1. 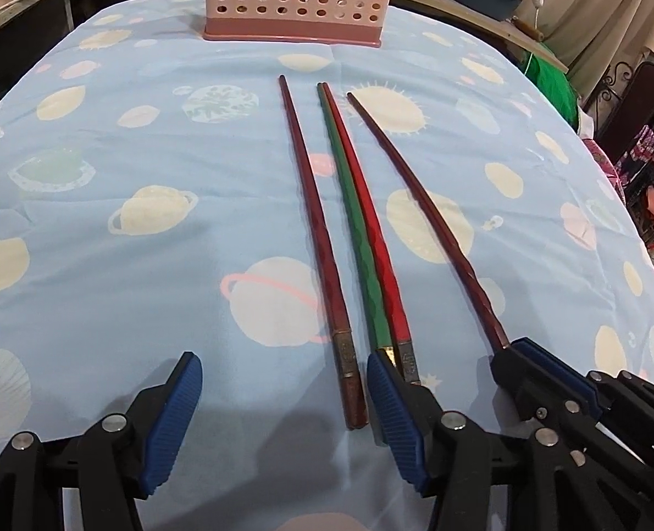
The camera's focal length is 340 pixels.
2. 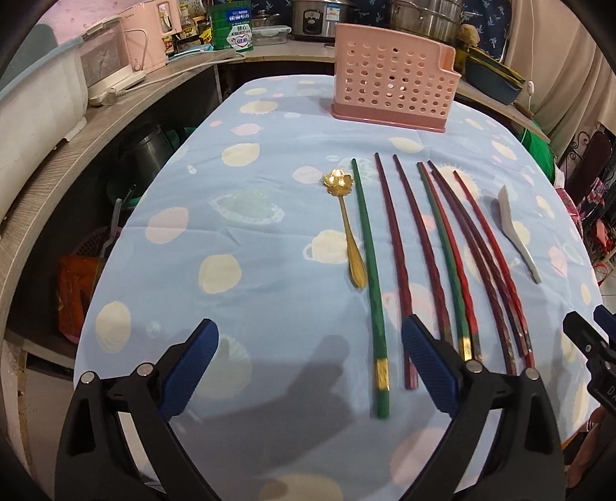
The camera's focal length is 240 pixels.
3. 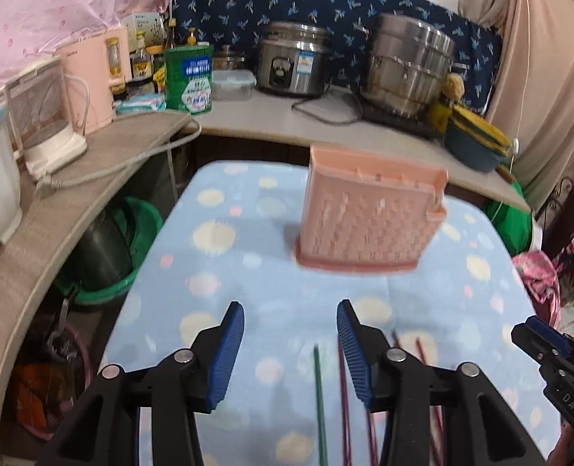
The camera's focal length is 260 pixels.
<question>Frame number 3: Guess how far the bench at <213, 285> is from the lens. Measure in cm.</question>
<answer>30.2</answer>
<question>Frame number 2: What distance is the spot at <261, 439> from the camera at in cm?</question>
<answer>10.7</answer>
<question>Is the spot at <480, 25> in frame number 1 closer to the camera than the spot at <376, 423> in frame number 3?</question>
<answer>No</answer>
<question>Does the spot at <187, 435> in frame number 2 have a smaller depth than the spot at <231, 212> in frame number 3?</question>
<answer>Yes</answer>
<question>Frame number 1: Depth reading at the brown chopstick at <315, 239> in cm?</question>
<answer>15.8</answer>
